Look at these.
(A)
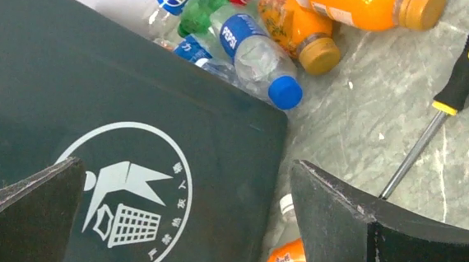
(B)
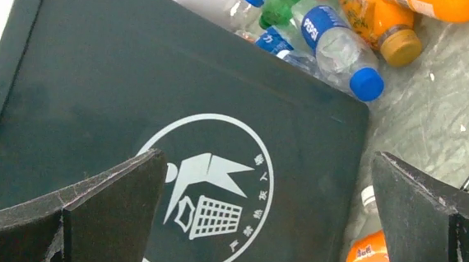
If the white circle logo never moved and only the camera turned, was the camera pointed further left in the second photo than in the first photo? Yes
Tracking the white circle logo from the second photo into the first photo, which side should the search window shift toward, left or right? Left
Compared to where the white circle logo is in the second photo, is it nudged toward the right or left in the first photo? Left
